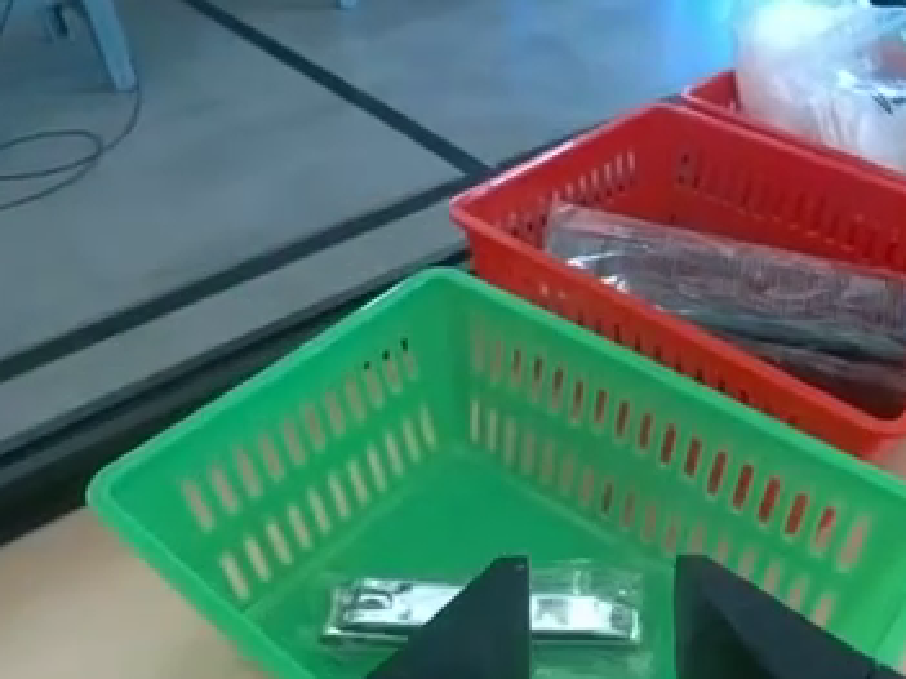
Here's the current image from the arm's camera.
1. In the wrist camera image, what side-to-side and up-down translation aligns the tool tip with the red tray at (672,166), in centimeters? Round it. Number only. Positive means right and down.
4, -5
2. What's the range from the camera to the red tray at (672,166), in centimeters? Round it. Number only.
32
